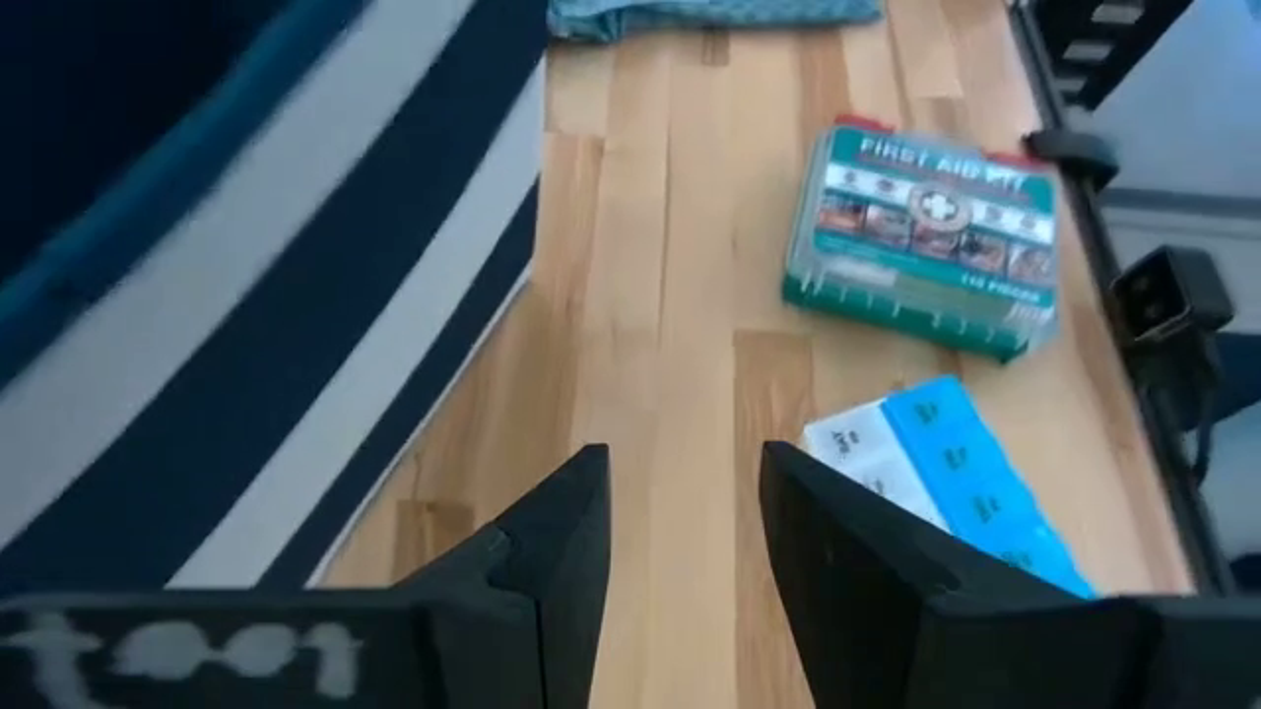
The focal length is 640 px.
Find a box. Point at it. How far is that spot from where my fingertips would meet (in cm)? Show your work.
Where the fingertips would meet: pixel (694, 473), depth: about 11.0 cm
Box: pixel (923, 237), depth: about 35.4 cm
Ahead = object depth - fingertip depth = 35.4 - 11.0 = 24.4 cm
Right of the fingertips: about 15.0 cm
Down from the fingertips: about -8.8 cm
Distance = sqrt(ahead^2 + right^2 + down^2) = sqrt(24.4^2 + 15.0^2 + (-8.8)^2) = 30.0 cm
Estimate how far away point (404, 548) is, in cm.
31.4
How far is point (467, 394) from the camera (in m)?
0.35
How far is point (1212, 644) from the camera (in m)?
0.04
